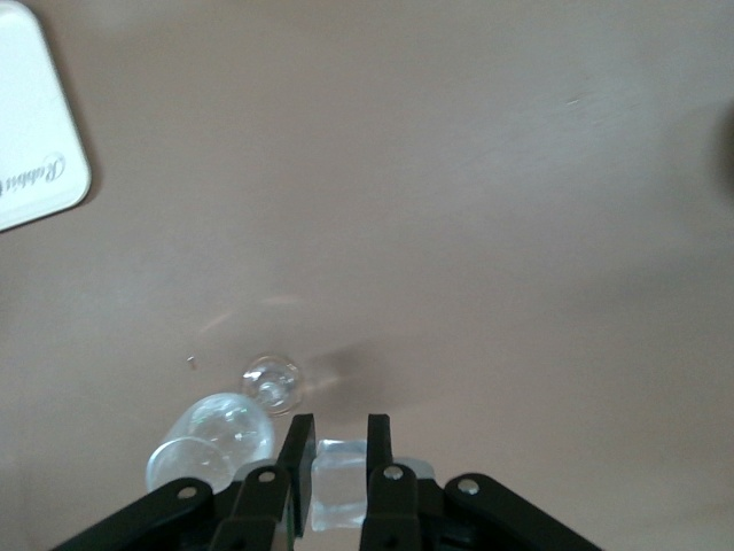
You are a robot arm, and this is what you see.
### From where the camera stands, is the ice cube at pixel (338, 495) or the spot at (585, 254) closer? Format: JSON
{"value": "ice cube at pixel (338, 495)"}

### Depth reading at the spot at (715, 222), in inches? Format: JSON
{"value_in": 17.6}

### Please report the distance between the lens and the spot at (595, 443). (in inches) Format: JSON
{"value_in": 18.7}

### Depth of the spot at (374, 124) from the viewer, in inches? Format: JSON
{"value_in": 18.2}

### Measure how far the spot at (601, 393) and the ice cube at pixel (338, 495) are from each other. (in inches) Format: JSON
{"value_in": 16.4}

